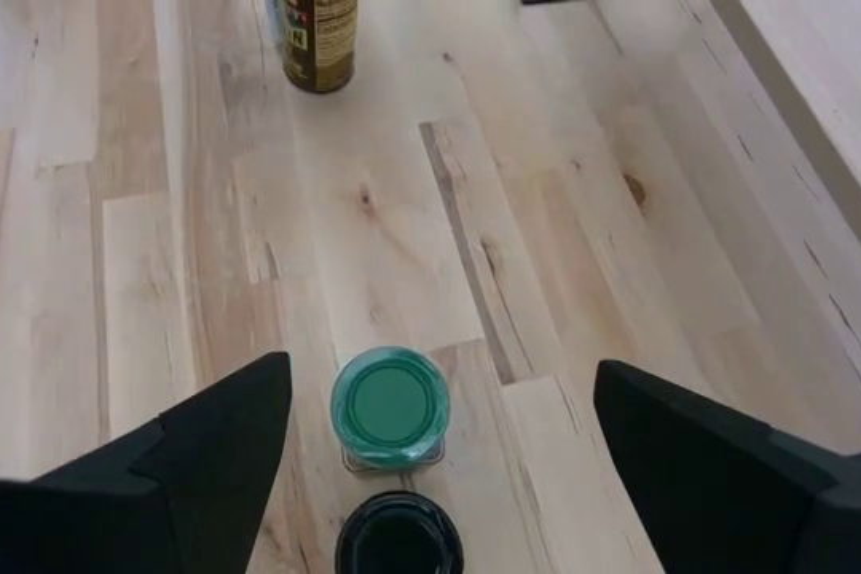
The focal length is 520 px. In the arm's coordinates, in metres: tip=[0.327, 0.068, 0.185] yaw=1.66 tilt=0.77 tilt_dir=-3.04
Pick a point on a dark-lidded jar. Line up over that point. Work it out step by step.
Dark-lidded jar: at (399, 539)
Going straight down, the gripper lands at: (427, 437)
Gap right in the picture ≈ -0.010 m
Gap up in the picture ≈ -0.034 m
Picture right, in the arm's axes = (cos(yaw), sin(yaw)) = (cos(1.66), sin(1.66)) = (-0.089, 0.996)
Picture up, in the arm's axes = (-sin(yaw), cos(yaw)) = (-0.996, -0.089)
Move = gap right × picture right + gap up × picture up = -0.010 × (-0.089, 0.996) + (-0.034) × (-0.996, -0.089) = (0.035, -0.007) m
New position = tip + move = (0.327, 0.068) + (0.035, -0.007) = (0.362, 0.061) m
Length of the move = √(0.035² + (-0.007)²) = 0.036 m
Lined up before moving (within 0.02 m)? 0.036 ≥ 0.02, so no
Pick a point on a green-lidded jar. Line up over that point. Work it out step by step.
Green-lidded jar: at (389, 402)
Going straight down, the gripper lands at: (427, 437)
Gap right in the picture ≈ -0.014 m
Gap up in the picture ≈ 0.012 m
Picture right, in the arm's axes = (cos(yaw), sin(yaw)) = (cos(1.66), sin(1.66)) = (-0.089, 0.996)
Picture up, in the arm's axes = (-sin(yaw), cos(yaw)) = (-0.996, -0.089)
Move = gap right × picture right + gap up × picture up = -0.014 × (-0.089, 0.996) + 0.012 × (-0.996, -0.089) = (-0.011, -0.015) m
New position = tip + move = (0.327, 0.068) + (-0.011, -0.015) = (0.316, 0.053) m
Length of the move = √((-0.011)² + (-0.015)²) = 0.019 m
Lined up before moving (within 0.02 m)? 0.019 < 0.02, so yes
